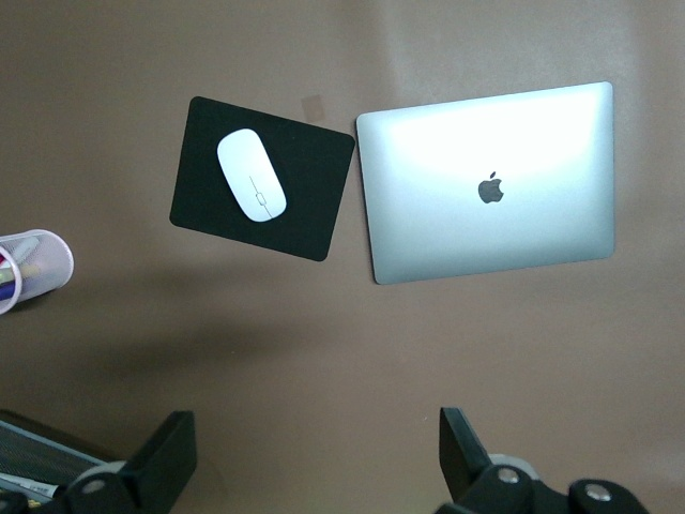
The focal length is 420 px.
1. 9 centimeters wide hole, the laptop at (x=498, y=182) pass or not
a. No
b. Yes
a.
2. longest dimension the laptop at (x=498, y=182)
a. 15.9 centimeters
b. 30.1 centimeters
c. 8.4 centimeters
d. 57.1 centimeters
b.
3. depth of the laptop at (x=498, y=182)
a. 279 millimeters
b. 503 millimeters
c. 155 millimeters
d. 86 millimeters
b.
